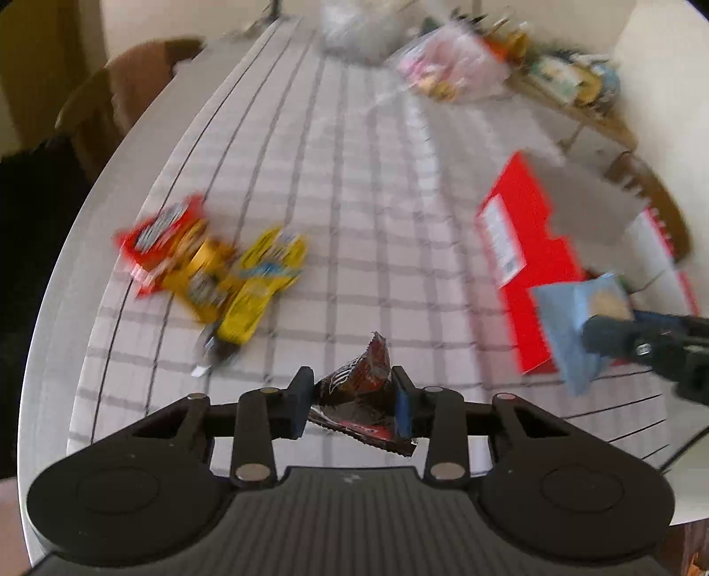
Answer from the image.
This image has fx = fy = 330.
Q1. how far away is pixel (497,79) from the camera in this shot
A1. 49.8 cm

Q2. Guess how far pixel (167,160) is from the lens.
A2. 34.3 cm

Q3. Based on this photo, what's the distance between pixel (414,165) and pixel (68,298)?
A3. 43.2 cm

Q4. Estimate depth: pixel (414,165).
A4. 40.6 cm

